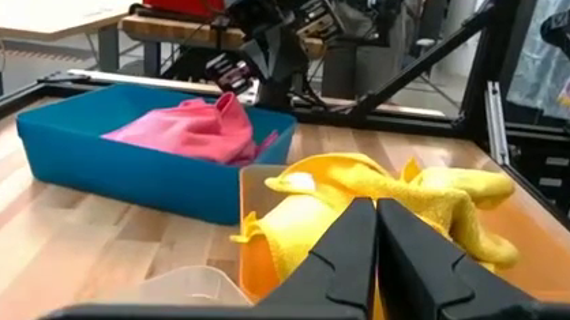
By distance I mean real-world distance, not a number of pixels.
- straight-line distance pixel 179,258 to pixel 213,271: 12.8 cm
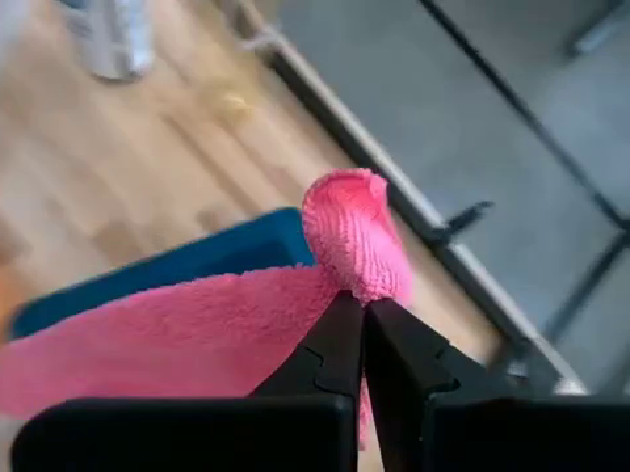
- straight-line distance pixel 322,296 to pixel 110,237: 36.5 cm
